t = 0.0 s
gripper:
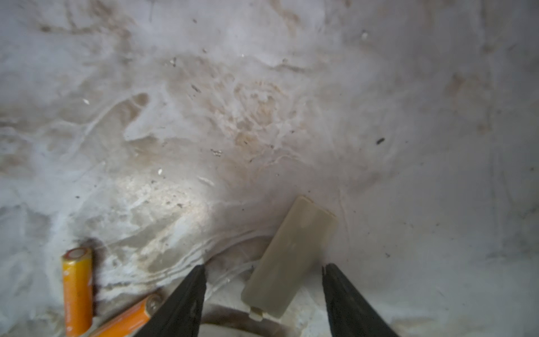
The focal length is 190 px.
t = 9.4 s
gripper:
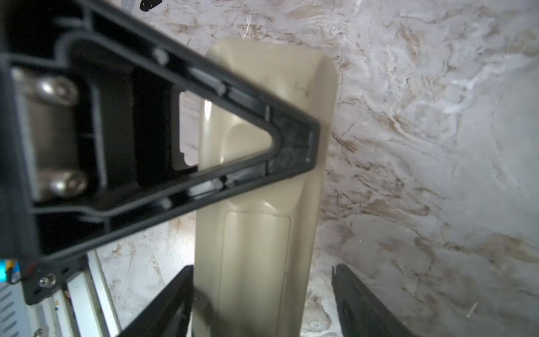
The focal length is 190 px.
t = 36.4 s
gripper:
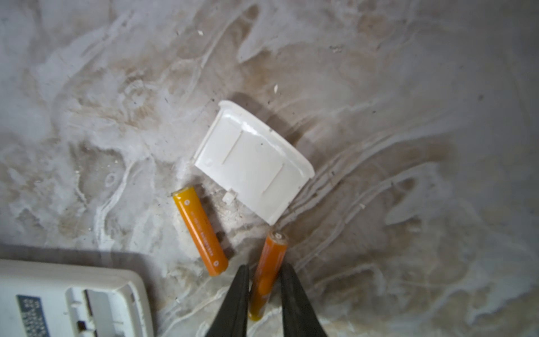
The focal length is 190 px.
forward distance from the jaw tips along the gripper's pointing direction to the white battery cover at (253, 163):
1.8 cm.
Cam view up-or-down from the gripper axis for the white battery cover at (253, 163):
Up.
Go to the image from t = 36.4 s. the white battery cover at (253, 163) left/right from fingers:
0.4 cm left.
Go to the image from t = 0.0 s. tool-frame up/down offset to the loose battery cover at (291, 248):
1.1 cm up.
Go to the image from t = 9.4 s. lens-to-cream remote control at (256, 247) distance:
6.8 cm.
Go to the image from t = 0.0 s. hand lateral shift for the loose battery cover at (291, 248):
1.4 cm right.
